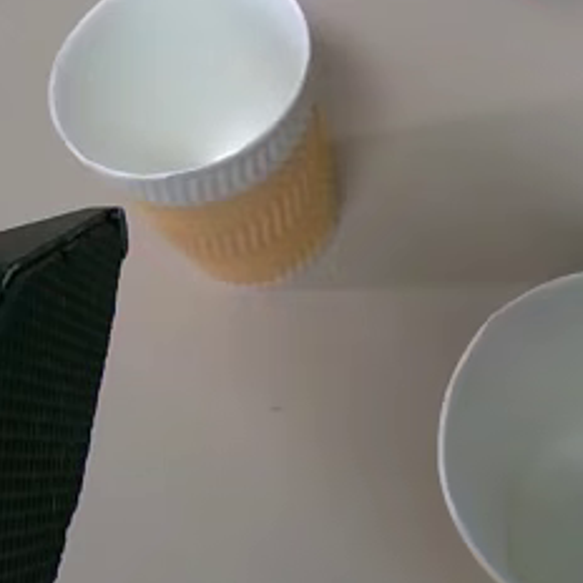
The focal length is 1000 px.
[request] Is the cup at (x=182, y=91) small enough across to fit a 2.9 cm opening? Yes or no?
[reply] No
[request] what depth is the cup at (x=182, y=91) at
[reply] ~30.4 cm
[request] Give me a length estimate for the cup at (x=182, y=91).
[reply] ~9.8 cm
